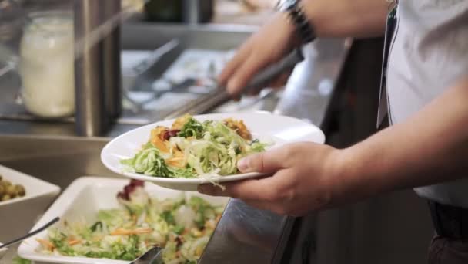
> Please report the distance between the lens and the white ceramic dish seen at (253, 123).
141.0 centimeters
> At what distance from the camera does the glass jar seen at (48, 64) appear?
161.5 centimeters
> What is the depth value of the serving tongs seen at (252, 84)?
162.6 centimeters
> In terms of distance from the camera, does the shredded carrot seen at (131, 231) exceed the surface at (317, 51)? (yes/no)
no
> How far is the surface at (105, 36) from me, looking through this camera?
160.1 centimeters
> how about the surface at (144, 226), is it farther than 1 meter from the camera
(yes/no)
yes
